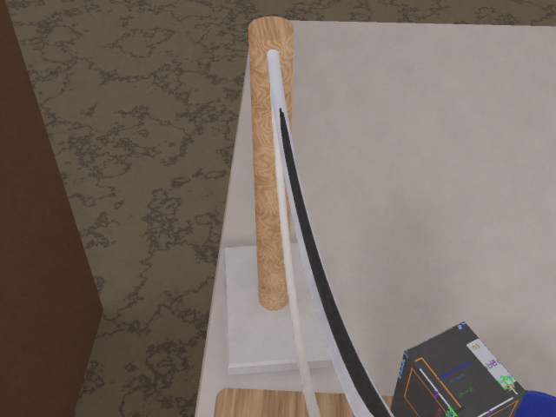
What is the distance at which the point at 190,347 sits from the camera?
4.606 feet

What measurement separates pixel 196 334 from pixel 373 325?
91.1cm

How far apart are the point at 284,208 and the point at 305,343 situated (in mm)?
191

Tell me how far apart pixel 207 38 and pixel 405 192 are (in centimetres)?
172.6

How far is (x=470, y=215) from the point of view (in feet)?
2.180

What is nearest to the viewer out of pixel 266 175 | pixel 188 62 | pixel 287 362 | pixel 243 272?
pixel 266 175

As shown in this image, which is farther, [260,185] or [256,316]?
[256,316]

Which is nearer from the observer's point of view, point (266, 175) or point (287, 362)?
point (266, 175)

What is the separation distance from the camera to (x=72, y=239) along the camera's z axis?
4.131ft

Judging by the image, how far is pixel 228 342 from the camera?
21.26 inches

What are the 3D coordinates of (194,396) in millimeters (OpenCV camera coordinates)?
(-168, 376, 1324)

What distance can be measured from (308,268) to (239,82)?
1906 millimetres

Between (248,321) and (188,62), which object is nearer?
(248,321)

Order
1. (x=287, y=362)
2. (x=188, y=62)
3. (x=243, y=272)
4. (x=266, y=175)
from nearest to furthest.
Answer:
(x=266, y=175) → (x=287, y=362) → (x=243, y=272) → (x=188, y=62)

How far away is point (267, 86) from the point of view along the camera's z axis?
1.314ft

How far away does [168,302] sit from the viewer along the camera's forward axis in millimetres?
1487

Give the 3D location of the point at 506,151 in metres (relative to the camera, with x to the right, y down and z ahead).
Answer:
(0.253, -0.063, 0.733)

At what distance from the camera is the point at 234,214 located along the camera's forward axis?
66.6 centimetres

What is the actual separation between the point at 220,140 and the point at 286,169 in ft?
5.250

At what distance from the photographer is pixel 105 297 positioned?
4.914ft

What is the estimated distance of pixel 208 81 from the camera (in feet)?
6.875

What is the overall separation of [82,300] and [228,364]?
875 mm

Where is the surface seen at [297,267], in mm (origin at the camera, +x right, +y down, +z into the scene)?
(18, 53, 596)
